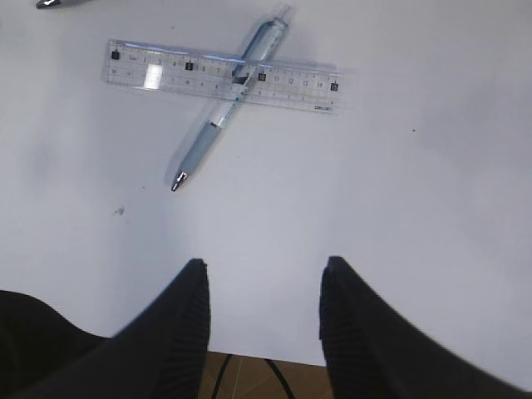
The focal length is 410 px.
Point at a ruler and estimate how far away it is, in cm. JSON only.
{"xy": [137, 66], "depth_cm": 27.7}
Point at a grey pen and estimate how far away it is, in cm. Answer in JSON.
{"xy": [267, 39], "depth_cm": 27.9}
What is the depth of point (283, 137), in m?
0.297
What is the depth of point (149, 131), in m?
0.286
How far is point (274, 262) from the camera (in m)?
0.311
